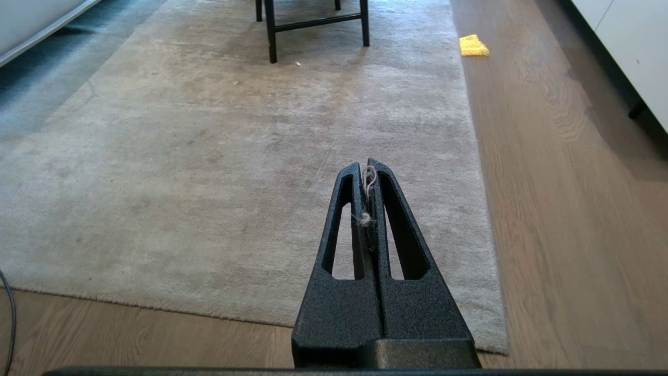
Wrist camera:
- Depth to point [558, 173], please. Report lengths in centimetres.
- Around 97.4 cm
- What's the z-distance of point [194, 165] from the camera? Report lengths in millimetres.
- Around 1017 mm
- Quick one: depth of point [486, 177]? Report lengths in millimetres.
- Around 967 mm
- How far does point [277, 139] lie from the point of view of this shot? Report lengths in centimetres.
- Around 107.8 cm
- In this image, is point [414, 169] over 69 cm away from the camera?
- Yes
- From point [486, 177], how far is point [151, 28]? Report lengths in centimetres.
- Around 159.5 cm
